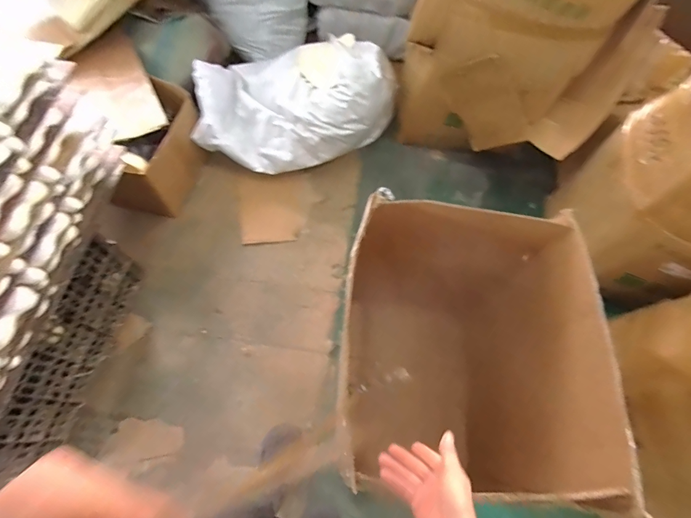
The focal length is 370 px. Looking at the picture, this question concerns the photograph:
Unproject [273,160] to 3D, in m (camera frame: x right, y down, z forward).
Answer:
(-0.335, -0.455, 1.714)

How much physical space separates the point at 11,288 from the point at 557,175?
207.0 cm

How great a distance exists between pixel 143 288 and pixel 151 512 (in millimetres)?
1535

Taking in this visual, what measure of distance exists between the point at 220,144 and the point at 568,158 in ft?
5.272

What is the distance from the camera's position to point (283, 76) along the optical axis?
163.2cm

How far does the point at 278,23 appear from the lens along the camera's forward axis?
80.49 inches

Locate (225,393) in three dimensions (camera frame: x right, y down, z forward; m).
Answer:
(-0.458, 0.512, 1.408)

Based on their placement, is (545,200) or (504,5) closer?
(504,5)

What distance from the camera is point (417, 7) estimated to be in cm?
141.8

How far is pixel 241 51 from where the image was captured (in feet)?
6.316

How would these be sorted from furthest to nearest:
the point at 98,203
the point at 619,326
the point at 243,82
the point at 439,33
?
the point at 243,82 > the point at 439,33 > the point at 619,326 > the point at 98,203

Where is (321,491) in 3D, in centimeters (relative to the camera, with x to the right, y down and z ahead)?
(-8.2, 81.0, 128.6)

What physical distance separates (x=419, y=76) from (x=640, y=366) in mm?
1386

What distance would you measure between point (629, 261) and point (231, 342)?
1.517 metres

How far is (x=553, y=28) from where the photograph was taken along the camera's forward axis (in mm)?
1273

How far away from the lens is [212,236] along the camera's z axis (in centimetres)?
165.6

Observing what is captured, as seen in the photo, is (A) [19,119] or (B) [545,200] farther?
(B) [545,200]

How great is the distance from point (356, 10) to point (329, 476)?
7.340 ft

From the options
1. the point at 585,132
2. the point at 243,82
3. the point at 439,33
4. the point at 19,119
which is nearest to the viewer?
the point at 19,119

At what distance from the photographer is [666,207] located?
45.57 inches

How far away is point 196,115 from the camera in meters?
1.605

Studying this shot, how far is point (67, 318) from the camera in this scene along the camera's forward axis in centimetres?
119.7

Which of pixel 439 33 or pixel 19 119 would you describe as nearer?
pixel 19 119
